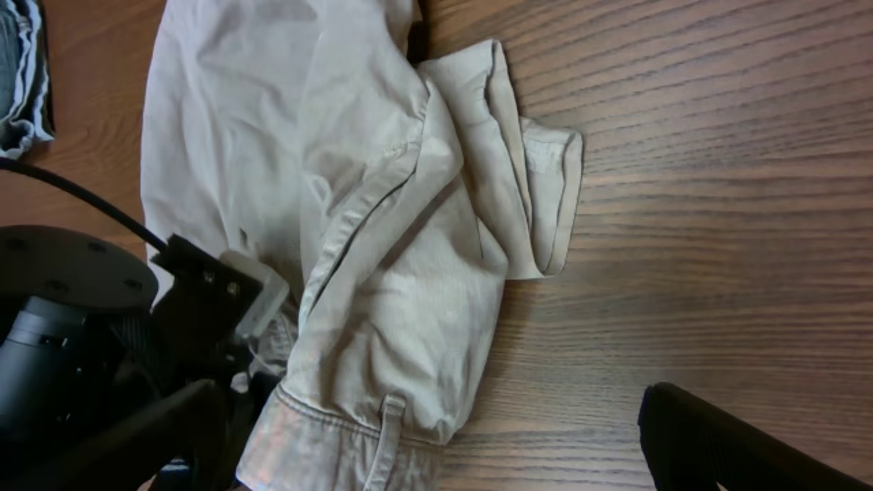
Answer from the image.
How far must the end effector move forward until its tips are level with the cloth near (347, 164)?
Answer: ~221 millimetres.
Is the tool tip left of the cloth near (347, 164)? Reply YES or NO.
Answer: NO.
